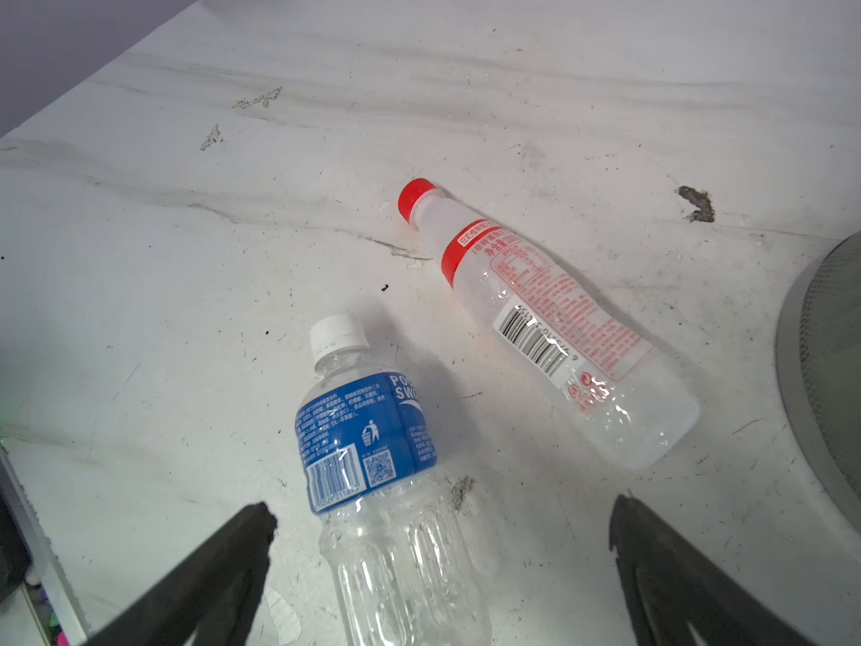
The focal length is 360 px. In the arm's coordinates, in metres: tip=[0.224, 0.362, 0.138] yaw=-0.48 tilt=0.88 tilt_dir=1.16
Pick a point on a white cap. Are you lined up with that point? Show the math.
White cap: pixel (338, 337)
Going straight down, the gripper lands at: (456, 503)
Offset right in the picture ~ -0.059 m
Offset up in the picture ~ 0.075 m
Picture right, in the arm's axes = (cos(yaw), sin(yaw)) = (cos(-0.48), sin(-0.48)) = (0.887, -0.462)
Picture up, in the arm's axes = (-sin(yaw), cos(yaw)) = (0.462, 0.887)
Move = offset right * picture right + offset up * picture up = -0.059 * (0.887, -0.462) + 0.075 * (0.462, 0.887) = (-0.018, 0.094) m
Goal = tip + move = (0.224, 0.362) + (-0.018, 0.094) = (0.206, 0.456) m
Length of the move = sqrt((-0.018)**2 + 0.094**2) = 0.096 m
Lined up (within 0.02 m)? 0.096 >= 0.02, so no
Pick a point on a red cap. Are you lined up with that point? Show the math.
Red cap: pixel (411, 197)
Going straight down, the gripper lands at: (456, 503)
Offset right in the picture ~ -0.026 m
Offset up in the picture ~ 0.173 m
Picture right, in the arm's axes = (cos(yaw), sin(yaw)) = (cos(-0.48), sin(-0.48)) = (0.887, -0.462)
Picture up, in the arm's axes = (-sin(yaw), cos(yaw)) = (0.462, 0.887)
Move = offset right * picture right + offset up * picture up = -0.026 * (0.887, -0.462) + 0.173 * (0.462, 0.887) = (0.057, 0.165) m
Goal = tip + move = (0.224, 0.362) + (0.057, 0.165) = (0.281, 0.527) m
Length of the move = sqrt(0.057**2 + 0.165**2) = 0.175 m
Lined up (within 0.02 m)? 0.175 >= 0.02, so no
